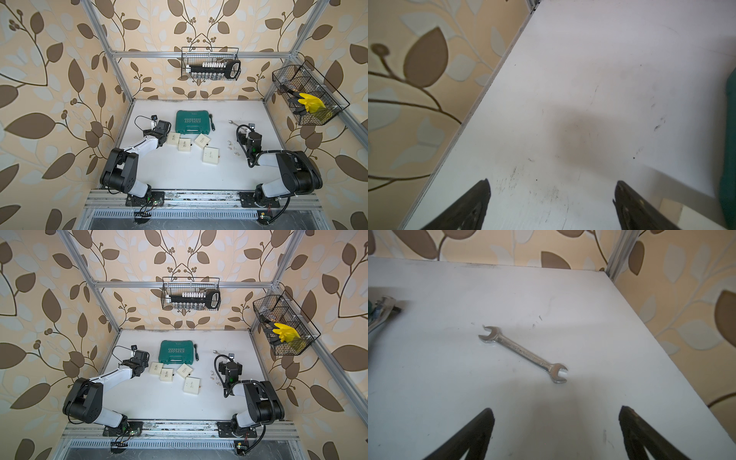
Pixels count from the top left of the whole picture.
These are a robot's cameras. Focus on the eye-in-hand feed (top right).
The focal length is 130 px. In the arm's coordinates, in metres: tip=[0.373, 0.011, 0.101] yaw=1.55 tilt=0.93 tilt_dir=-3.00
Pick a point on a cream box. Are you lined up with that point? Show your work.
Cream box: at (694, 216)
Where the gripper would land if it went straight down: (566, 183)
Gap right in the picture ~ 0.112 m
Gap up in the picture ~ -0.024 m
Picture right, in the arm's axes = (cos(yaw), sin(yaw)) = (cos(1.55), sin(1.55)) = (0.021, 1.000)
Picture up, in the arm's axes = (-sin(yaw), cos(yaw)) = (-1.000, 0.021)
Move = gap right * picture right + gap up * picture up = 0.112 * (0.021, 1.000) + (-0.024) * (-1.000, 0.021) = (0.026, 0.111) m
Target = tip + move = (0.373, 0.011) + (0.026, 0.111) = (0.399, 0.122) m
Distance to move = sqrt(0.026**2 + 0.111**2) = 0.114 m
Lined up (within 0.02 m)? 0.114 >= 0.02, so no
